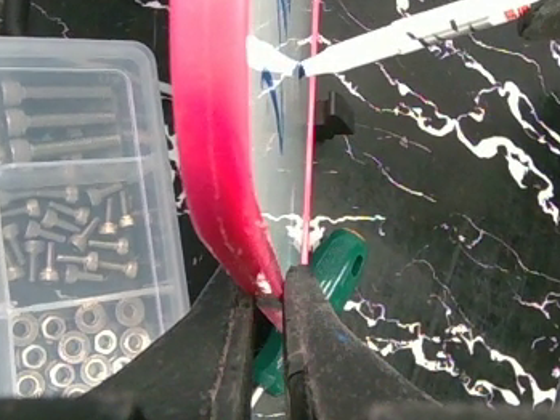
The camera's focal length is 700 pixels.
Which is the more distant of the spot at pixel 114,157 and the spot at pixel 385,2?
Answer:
The spot at pixel 385,2.
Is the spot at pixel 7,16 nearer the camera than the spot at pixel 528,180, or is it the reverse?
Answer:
The spot at pixel 7,16.
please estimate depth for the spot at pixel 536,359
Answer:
About 42.0 centimeters.
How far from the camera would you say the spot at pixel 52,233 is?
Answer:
About 25.2 centimeters.
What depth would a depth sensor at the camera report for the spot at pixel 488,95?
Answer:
About 43.8 centimeters.
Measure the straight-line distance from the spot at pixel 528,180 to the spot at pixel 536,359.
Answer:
About 11.2 centimeters.
